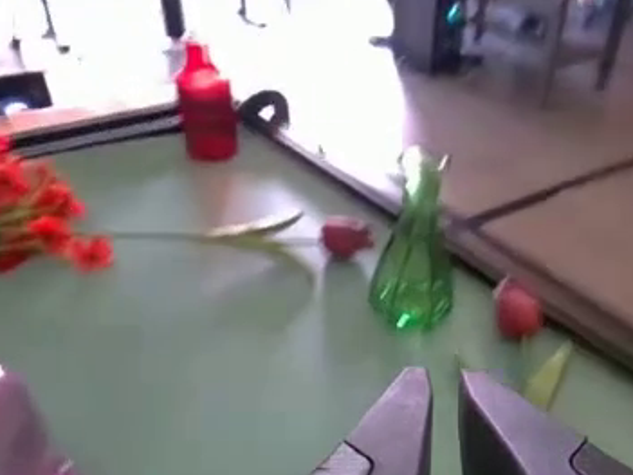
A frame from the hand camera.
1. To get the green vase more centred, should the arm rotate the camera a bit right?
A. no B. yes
B. yes
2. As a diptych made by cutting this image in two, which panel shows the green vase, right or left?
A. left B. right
B. right
